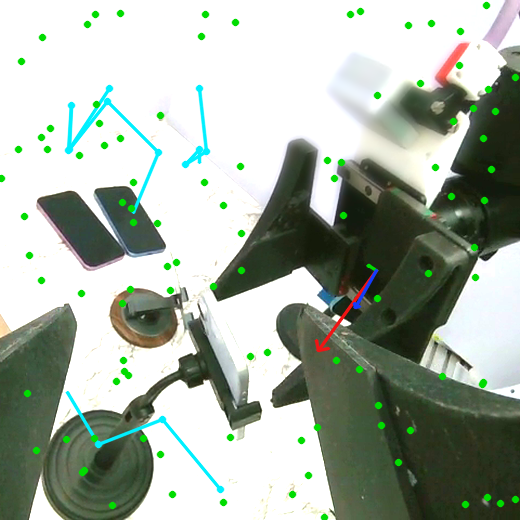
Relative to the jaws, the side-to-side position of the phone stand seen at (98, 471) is 9.8 centimeters left.
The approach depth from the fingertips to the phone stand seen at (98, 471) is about 2.9 centimeters.
